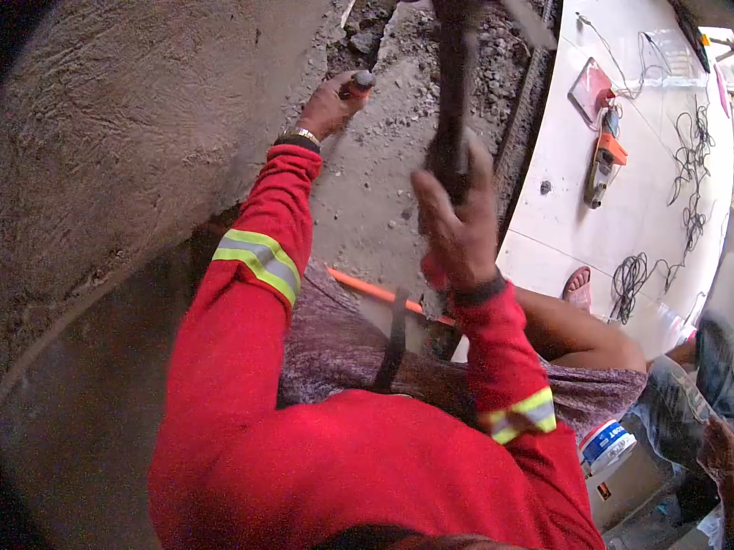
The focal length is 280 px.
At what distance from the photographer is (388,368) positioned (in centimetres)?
38.5

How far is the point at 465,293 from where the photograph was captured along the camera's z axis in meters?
0.262

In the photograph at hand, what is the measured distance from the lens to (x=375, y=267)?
0.665 meters

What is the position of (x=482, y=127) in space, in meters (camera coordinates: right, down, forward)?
(0.267, -0.354, 0.563)

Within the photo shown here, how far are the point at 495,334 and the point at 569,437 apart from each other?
0.534 feet

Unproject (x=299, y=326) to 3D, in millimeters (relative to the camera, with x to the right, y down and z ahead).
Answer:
(-95, 73, 388)

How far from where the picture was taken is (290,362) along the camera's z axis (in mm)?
400

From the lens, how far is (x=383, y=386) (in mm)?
389

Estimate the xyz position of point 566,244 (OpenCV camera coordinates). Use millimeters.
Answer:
(541, -85, 624)

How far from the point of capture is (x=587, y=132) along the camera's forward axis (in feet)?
1.686

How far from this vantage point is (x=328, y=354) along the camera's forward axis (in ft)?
1.285

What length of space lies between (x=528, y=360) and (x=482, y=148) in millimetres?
225

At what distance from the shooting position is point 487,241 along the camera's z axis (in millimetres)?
241

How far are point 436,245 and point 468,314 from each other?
0.078 meters

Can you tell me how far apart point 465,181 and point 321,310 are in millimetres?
265

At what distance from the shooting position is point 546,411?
0.243 meters

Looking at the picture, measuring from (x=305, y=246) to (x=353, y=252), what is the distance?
28.0 cm
